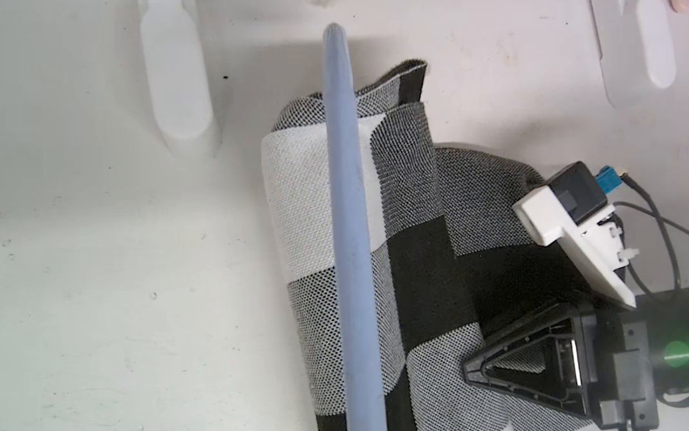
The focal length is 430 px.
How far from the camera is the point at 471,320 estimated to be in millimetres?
261

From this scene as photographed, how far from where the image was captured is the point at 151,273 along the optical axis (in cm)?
28.4

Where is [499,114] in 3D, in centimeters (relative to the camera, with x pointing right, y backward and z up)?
(13.0, -35.3, 7.7)

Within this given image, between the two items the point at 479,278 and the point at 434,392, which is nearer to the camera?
the point at 434,392

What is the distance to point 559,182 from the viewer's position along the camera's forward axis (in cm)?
25.5

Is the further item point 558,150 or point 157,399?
point 558,150

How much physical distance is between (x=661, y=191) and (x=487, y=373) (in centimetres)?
26.4

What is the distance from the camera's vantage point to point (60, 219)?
0.279 meters

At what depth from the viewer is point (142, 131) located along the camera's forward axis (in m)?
0.296

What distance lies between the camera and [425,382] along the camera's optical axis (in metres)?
0.257

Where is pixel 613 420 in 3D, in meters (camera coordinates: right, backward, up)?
(0.154, -0.223, -0.110)

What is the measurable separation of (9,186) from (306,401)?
0.715ft

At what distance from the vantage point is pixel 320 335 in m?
0.237

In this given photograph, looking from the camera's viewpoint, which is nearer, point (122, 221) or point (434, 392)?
point (434, 392)

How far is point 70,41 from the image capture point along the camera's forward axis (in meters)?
0.297

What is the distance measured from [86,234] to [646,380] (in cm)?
34.1

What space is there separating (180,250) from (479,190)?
20.6 cm

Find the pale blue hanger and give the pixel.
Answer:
[353,278]
